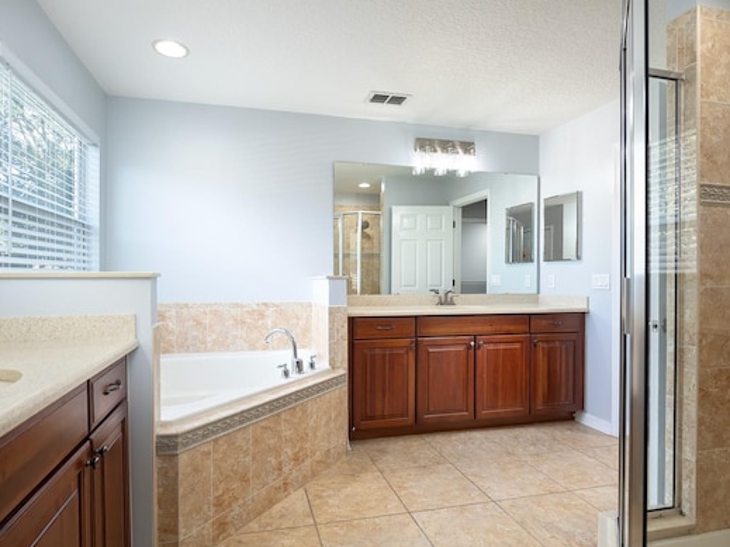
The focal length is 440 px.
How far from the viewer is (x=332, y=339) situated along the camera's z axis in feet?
9.09

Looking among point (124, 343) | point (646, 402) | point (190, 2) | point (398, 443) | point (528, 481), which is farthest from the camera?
point (398, 443)

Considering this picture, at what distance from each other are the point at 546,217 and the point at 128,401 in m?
3.34

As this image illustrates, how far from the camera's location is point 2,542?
0.76 meters

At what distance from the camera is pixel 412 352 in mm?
3047

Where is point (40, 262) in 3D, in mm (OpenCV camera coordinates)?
(-1632, -55, 2212)

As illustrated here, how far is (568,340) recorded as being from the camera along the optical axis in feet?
11.0

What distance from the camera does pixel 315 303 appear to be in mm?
3149

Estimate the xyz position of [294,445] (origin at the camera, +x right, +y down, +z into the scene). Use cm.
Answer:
(-36, 89, 227)

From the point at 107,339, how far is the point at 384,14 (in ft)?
6.09

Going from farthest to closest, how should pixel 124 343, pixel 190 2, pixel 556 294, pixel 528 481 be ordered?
pixel 556 294, pixel 528 481, pixel 190 2, pixel 124 343

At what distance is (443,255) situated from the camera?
3639 millimetres

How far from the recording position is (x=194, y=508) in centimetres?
171

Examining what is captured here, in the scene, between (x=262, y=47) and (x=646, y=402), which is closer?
(x=646, y=402)

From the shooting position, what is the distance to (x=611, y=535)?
1.48 m

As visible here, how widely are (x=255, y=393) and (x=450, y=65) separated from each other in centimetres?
212

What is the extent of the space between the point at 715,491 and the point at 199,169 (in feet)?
10.6

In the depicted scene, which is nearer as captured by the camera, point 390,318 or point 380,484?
point 380,484

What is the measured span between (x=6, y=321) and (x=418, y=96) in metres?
2.60

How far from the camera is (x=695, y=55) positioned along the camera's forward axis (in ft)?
4.93

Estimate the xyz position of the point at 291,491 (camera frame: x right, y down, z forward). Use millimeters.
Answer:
(-374, 1114, 2244)

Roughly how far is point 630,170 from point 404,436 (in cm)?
240

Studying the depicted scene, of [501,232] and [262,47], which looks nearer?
[262,47]
